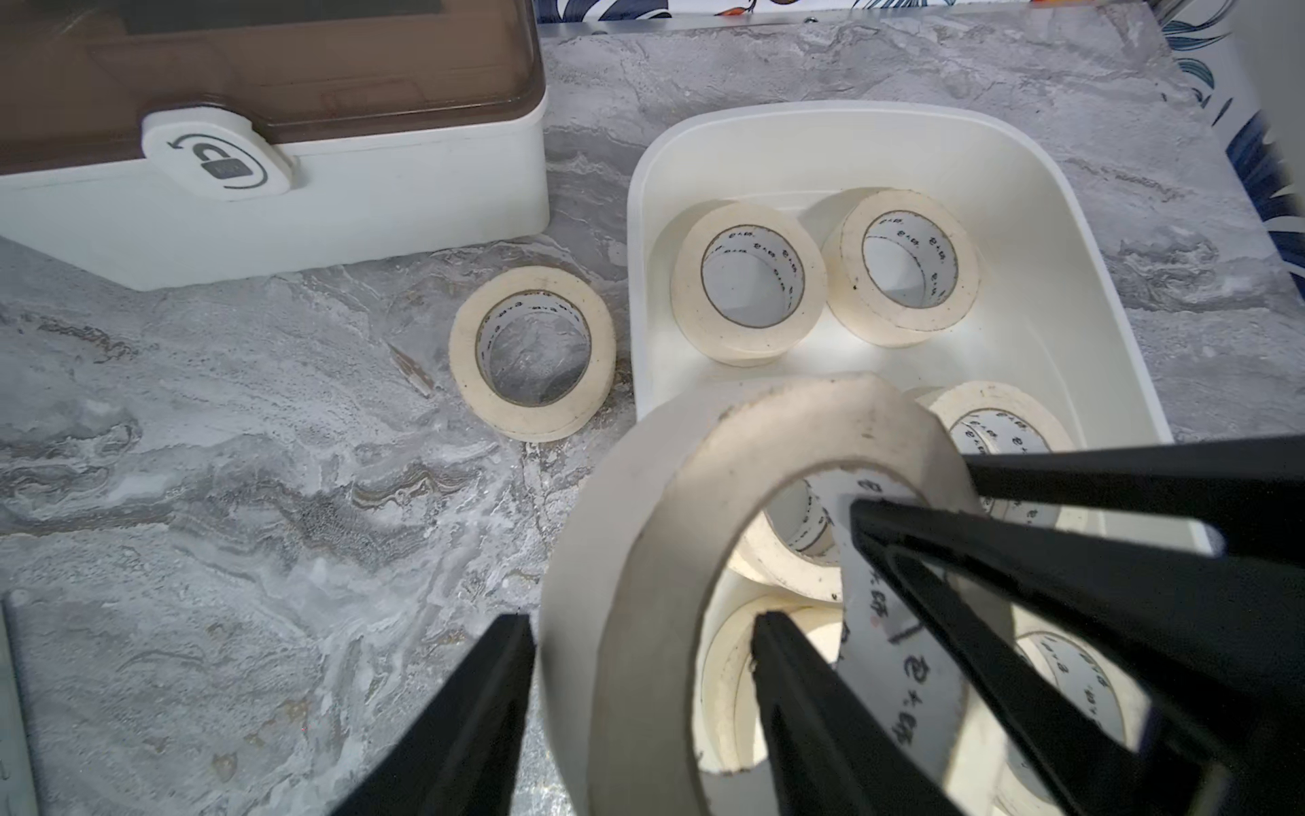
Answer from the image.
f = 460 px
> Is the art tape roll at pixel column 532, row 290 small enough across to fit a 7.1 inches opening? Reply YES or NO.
YES.
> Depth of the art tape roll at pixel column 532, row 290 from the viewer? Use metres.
Maybe 0.330 metres.
